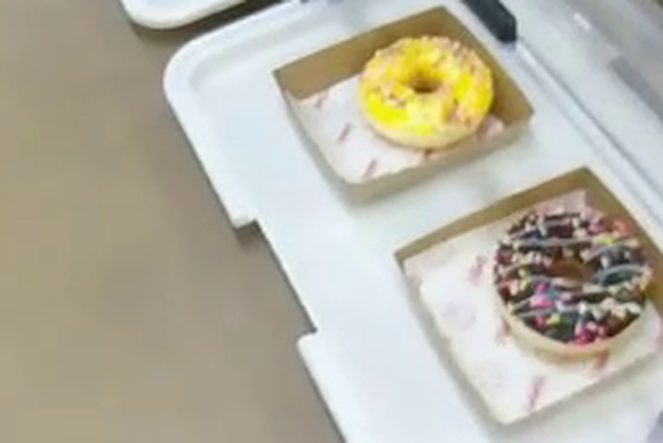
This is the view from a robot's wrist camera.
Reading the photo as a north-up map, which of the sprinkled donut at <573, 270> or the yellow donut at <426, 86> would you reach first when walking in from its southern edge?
The sprinkled donut.
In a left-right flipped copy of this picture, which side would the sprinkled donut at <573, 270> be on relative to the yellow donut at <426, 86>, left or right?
Left.
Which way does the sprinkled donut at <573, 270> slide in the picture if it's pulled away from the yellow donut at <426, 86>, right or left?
Right.
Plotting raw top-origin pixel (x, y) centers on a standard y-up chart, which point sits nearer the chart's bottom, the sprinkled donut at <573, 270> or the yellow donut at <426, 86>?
The yellow donut.
